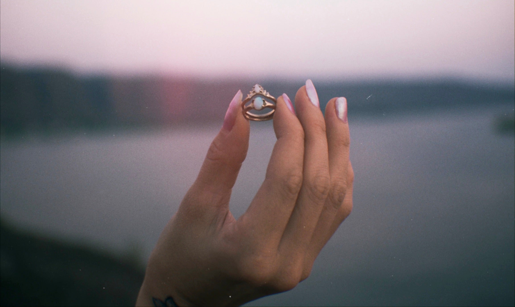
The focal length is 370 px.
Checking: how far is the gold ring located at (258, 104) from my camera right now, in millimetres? 228 mm.
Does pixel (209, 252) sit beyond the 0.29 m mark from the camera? No.
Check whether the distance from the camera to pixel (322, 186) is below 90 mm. No.
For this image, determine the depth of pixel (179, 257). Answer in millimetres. 219 mm.
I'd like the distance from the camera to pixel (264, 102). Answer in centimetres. 23.0 cm.
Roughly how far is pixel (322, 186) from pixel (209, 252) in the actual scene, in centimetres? 7.2 cm.
